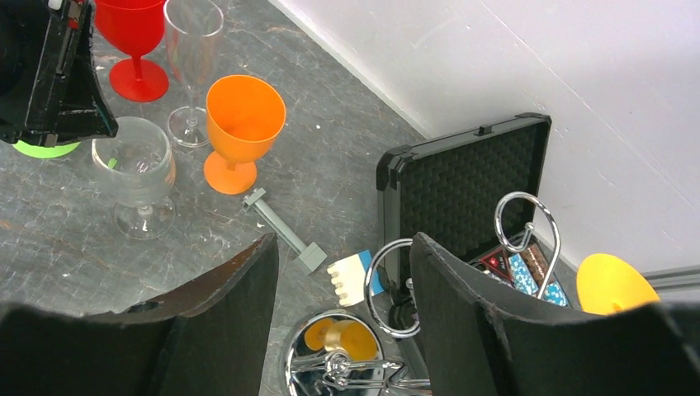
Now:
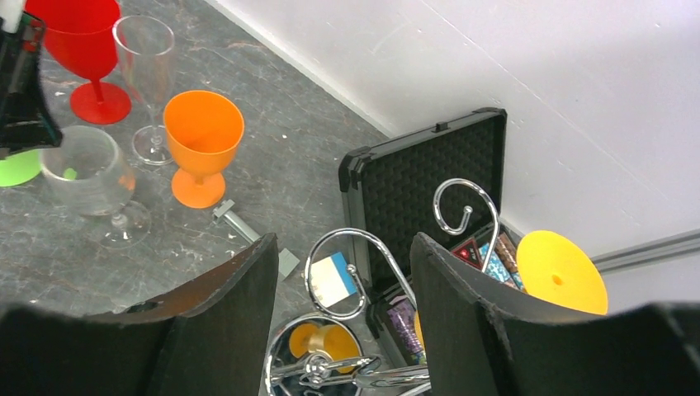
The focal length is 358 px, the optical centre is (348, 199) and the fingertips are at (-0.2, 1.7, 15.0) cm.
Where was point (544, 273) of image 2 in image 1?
[605, 300]
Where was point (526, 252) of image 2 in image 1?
[587, 276]
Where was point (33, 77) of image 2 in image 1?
[86, 62]
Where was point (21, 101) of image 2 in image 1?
[74, 87]
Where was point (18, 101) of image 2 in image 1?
[71, 87]
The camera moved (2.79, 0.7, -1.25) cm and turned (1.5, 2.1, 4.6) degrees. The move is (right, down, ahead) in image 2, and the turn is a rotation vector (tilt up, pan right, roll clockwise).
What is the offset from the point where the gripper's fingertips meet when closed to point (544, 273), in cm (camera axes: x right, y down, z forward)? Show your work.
In image 1: (605, 300)
Lens distortion: small
Corrected for the turn = (605, 300) rotated by (-1.5, -2.1, -4.6) degrees = (595, 287)
Shift in x = 595 - 544 = 51 px
Pixels from centre = 595 - 348 = 247 px
Depth = (focal length * move right - pixels from centre * move ahead) / shift = (358 * 2.79 - 247 * (-1.25)) / 51 = (998.82 - (-308.75)) / 51 = 1307.57 / 51 = 25.6 cm
Right of the camera ~ 14.1 cm
Down from the camera ~ 5.4 cm
From the fingertips = (right, down, depth) - fingertips = (14.1, 5.4, 25.6) - (-0.2, 1.7, 15.0) = (14.3, 3.7, 10.6) cm
If I closed now, would that point be between the fingertips? no
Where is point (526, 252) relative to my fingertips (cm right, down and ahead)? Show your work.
In image 1: (587, 276)
Lens distortion: small
Corrected for the turn = (587, 276) rotated by (-1.5, -2.1, -4.6) degrees = (575, 265)
Shift in x = 575 - 526 = 49 px
Pixels from centre = 575 - 348 = 227 px
Depth = (focal length * move right - pixels from centre * move ahead) / shift = (358 * 2.79 - 227 * (-1.25)) / 49 = (998.82 - (-283.75)) / 49 = 1282.57 / 49 = 26.2 cm
Right of the camera = (x - centre x) * depth / focal length = (526 - 348) * 26.2 / 358 = 13.0 cm
Down from the camera = (y - centre y) * depth / focal length = (252 - 199) * 26.2 / 358 = 3.9 cm
From the fingertips = (right, down, depth) - fingertips = (13.0, 3.9, 26.2) - (-0.2, 1.7, 15.0) = (13.2, 2.2, 11.2) cm
If I closed now, would that point be between the fingertips? no
